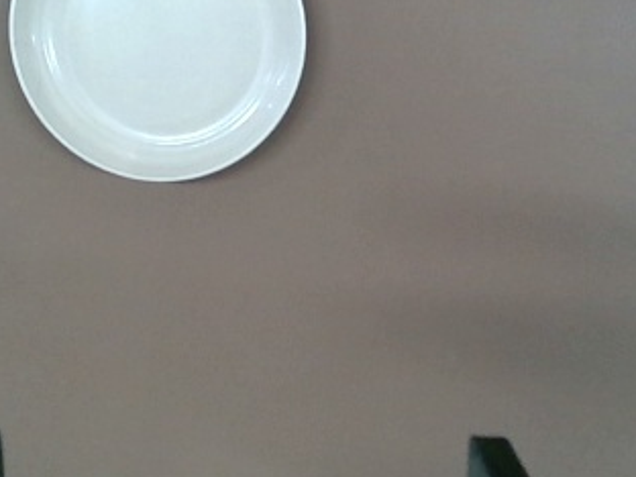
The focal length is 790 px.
**Determine whether the beige plate located at column 157, row 33 is positioned farther from the camera than the spot at column 384, row 372. Yes or no?**
No.

**Give me the range from the camera to the spot at column 467, row 323. Tell me briefly.**
Maybe 60.4 centimetres.

**How far does the beige plate located at column 157, row 33 sit from the spot at column 49, row 229? Tell me briefly.**
Best guess: 16.6 centimetres.

**Camera-to-spot at column 104, row 17 range? Tell me briefly.**
Estimated at 52.8 centimetres.

**How far away does the spot at column 49, row 229 sit from the point where this was shot? Tell me briefly.**
57.6 centimetres, roughly.

**What depth does the camera see the spot at column 455, row 365 at? Tell me briefly.**
61.3 centimetres from the camera.

**What's the range from the camera to the spot at column 259, row 431? Tell me briefly.**
Approximately 62.5 centimetres.

**How far away from the viewer does the spot at column 445, row 272 sit? Tell me briefly.**
I'd say 59.3 centimetres.

